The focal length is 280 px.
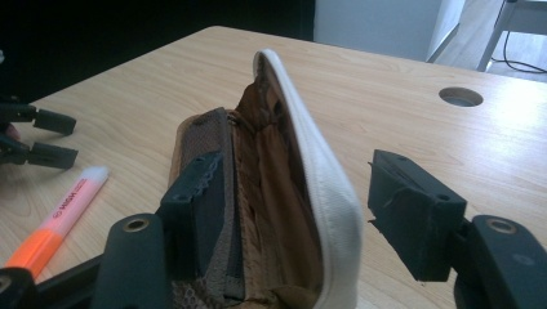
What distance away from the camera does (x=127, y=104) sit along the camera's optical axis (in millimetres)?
419

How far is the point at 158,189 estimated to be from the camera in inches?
11.04

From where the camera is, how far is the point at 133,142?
0.35 metres

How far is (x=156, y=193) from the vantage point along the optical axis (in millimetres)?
276

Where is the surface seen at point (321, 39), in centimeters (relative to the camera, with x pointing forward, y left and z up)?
(189.4, -33.1, 77.9)

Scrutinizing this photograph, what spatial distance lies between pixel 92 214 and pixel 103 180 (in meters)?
0.04

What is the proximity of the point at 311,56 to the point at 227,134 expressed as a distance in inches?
12.42

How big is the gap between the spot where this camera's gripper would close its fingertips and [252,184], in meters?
0.12

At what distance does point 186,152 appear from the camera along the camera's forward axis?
0.25m

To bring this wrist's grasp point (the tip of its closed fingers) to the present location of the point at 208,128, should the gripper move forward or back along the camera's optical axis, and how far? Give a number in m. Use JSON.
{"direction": "forward", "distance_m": 0.152}

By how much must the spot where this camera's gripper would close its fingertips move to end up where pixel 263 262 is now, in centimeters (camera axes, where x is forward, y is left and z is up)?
(6.6, 1.5, -6.2)

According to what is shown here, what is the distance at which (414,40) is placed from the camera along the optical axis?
1605 mm

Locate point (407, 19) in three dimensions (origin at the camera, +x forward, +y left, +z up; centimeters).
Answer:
(156.1, -75.1, 75.4)

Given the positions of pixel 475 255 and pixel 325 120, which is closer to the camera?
pixel 475 255

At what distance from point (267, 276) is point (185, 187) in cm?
12.0

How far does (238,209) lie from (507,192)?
0.765 feet

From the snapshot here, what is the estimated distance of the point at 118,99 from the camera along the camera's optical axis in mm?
434

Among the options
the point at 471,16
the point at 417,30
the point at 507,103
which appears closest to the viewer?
the point at 507,103

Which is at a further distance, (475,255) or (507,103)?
(507,103)

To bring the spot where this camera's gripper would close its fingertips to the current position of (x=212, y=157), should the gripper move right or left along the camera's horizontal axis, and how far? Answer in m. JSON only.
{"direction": "left", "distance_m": 0.029}

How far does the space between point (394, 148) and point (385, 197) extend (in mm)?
230

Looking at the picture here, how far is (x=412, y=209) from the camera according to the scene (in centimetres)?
7.5

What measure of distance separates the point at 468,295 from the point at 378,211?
0.113ft

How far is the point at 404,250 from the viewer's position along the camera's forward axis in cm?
8.0

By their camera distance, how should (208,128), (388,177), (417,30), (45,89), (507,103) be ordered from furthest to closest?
(417,30)
(45,89)
(507,103)
(208,128)
(388,177)

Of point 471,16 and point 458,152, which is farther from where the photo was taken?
point 471,16

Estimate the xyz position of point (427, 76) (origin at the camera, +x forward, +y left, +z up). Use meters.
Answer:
(0.406, -0.225, 0.113)
